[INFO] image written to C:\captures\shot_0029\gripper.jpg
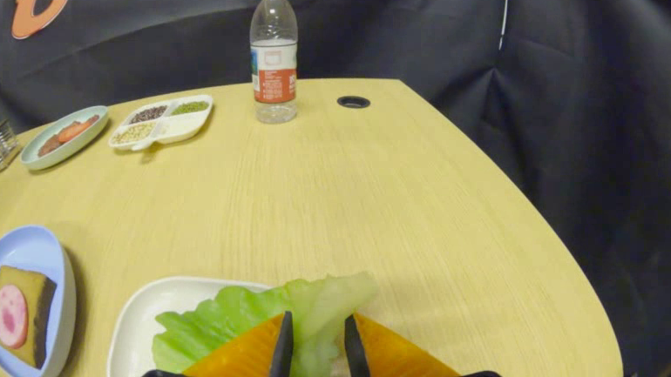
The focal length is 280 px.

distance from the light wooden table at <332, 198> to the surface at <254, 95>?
22.9 centimeters

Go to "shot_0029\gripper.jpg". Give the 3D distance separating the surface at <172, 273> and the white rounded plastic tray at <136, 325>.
6.2 centimeters

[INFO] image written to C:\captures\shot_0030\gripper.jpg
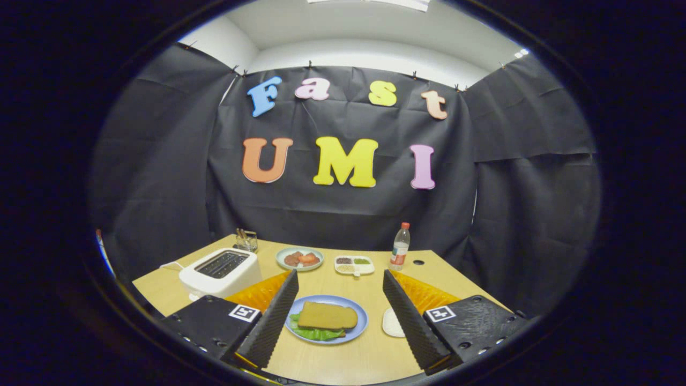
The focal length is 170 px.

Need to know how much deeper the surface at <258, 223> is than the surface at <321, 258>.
21.6 centimeters

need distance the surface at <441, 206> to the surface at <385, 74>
114.2 centimeters

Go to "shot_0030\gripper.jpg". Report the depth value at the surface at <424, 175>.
97.8 centimeters

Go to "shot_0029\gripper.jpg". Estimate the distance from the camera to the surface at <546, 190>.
60.3 centimeters

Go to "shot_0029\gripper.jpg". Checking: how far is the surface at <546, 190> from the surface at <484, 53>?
48.9 centimeters

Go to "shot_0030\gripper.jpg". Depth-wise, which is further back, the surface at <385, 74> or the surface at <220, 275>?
The surface at <385, 74>

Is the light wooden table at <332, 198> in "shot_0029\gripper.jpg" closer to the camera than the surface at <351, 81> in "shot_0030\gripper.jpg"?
Yes

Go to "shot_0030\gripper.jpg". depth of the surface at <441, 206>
99.7 centimeters

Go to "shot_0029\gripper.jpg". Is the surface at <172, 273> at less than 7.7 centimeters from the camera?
No

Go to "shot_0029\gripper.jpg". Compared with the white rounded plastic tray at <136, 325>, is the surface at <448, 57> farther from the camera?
Yes

